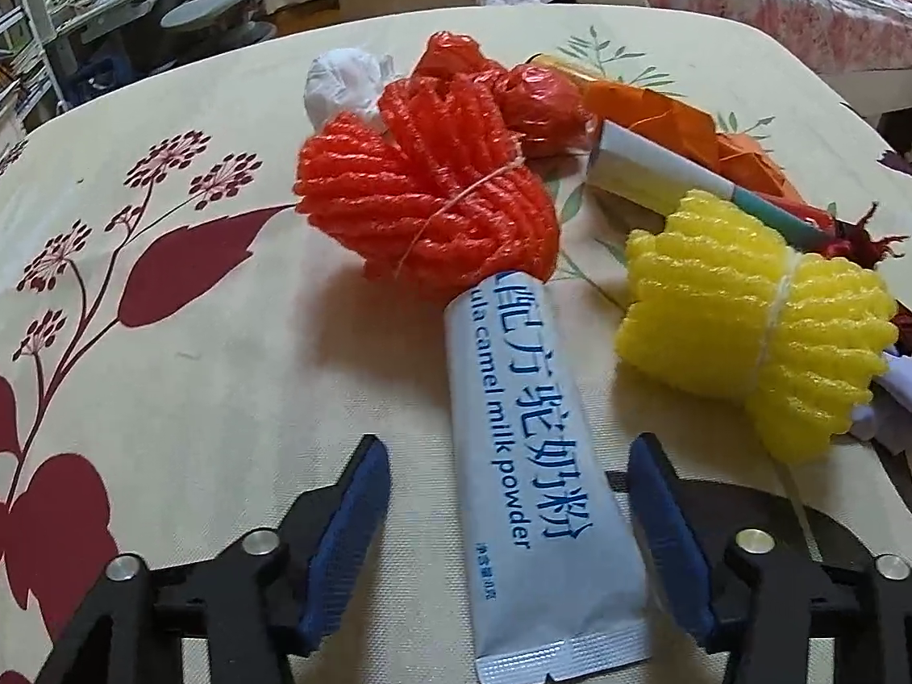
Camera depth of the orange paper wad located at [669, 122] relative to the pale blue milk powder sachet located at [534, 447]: farther.
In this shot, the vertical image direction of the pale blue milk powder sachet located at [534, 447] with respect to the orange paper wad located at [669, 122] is down.
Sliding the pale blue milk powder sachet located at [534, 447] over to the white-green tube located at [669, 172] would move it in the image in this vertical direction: up.
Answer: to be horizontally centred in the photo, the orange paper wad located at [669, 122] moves left.
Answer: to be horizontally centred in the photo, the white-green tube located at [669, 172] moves left.
